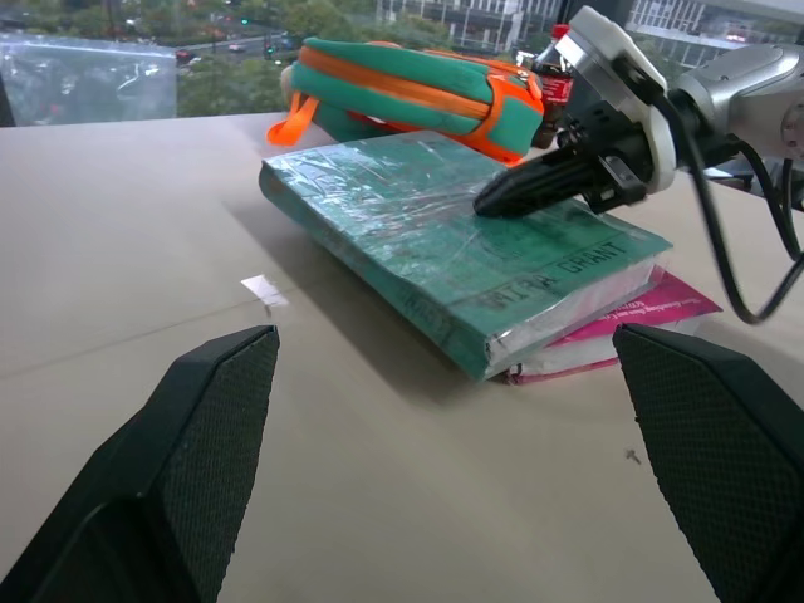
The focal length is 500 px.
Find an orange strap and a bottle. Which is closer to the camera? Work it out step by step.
Orange strap: pixel (285, 132), depth: about 49.7 cm
Bottle: pixel (557, 84), depth: about 61.3 cm
Compare the depths: 49.7 < 61.3
Closer to the camera: orange strap
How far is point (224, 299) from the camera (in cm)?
28.7
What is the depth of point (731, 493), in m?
0.07
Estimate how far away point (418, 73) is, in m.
0.43
